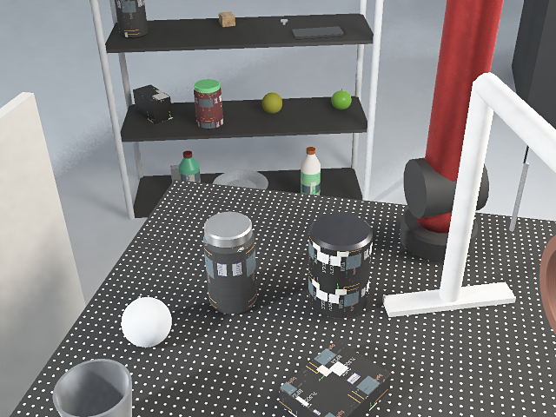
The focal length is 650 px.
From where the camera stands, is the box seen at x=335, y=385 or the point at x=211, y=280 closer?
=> box seen at x=335, y=385
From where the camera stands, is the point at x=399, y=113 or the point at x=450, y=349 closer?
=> point at x=450, y=349
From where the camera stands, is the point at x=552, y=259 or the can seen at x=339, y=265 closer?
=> point at x=552, y=259
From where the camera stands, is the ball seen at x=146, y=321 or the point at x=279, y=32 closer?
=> ball seen at x=146, y=321
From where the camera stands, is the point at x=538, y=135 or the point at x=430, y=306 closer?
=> point at x=538, y=135
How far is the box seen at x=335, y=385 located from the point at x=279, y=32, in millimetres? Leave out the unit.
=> 1412
